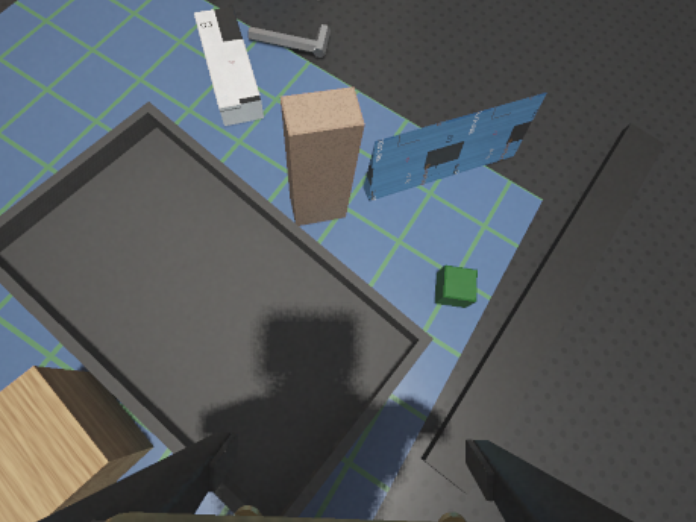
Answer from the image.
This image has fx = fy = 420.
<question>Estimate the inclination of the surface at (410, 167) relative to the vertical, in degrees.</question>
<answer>11°</answer>
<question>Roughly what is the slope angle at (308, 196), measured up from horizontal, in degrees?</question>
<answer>90°</answer>
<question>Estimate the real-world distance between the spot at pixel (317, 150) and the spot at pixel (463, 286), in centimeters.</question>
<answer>11.3 cm</answer>
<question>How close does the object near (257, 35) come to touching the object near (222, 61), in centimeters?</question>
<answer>0.5 cm</answer>
